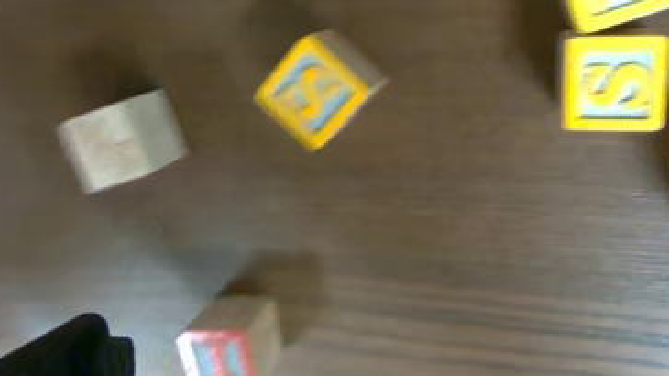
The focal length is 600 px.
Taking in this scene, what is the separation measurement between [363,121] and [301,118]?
1.39 inches

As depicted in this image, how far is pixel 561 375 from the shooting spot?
0.833 ft

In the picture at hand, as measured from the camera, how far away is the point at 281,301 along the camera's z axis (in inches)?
11.06

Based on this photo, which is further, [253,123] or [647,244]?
[253,123]

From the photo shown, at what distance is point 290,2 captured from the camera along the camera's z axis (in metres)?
0.23

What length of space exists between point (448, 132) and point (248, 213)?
0.10 m

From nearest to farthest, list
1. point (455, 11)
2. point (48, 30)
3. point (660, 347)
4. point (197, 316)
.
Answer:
point (455, 11) → point (660, 347) → point (48, 30) → point (197, 316)

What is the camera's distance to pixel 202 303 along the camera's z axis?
29.3 centimetres

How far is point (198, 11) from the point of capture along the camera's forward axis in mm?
245

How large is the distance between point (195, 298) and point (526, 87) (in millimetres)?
181

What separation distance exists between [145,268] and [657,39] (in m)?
0.24

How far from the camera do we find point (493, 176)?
0.23m

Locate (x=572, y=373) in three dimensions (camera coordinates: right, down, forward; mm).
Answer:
(102, 79, 252)

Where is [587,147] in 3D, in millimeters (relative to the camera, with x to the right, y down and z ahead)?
(97, -15, 219)

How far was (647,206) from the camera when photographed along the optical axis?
220mm

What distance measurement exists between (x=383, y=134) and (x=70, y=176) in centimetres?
15.2

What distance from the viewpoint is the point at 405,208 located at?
0.815 ft

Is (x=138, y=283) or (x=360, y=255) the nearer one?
(x=360, y=255)

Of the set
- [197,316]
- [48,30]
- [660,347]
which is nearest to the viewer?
[660,347]

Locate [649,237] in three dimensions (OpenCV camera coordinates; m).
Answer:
(0.123, 0.020, 0.224)

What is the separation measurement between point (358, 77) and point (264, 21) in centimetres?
5.6

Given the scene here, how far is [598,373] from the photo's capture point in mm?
249

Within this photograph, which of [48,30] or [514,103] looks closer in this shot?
[514,103]
